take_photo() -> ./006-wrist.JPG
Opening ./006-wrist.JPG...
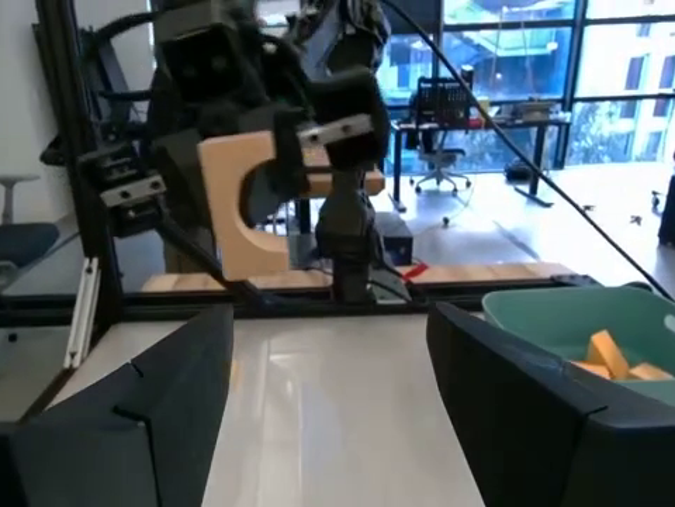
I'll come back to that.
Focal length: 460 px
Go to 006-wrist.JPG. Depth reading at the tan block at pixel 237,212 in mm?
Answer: 206
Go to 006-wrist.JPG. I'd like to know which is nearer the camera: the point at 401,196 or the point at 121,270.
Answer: point at 121,270
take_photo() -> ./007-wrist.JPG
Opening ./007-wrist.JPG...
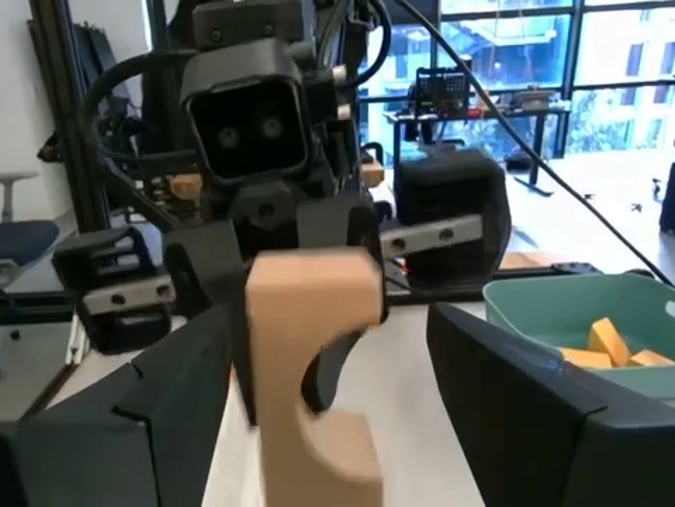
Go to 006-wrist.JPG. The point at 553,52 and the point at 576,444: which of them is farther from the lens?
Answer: point at 553,52
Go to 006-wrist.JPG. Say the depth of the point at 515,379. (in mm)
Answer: 77
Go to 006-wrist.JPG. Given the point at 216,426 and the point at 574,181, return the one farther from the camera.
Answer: point at 574,181
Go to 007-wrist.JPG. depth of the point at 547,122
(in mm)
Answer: 4483
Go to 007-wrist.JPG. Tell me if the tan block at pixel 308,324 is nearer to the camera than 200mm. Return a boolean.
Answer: true
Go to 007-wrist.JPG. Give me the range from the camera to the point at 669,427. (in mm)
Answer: 53
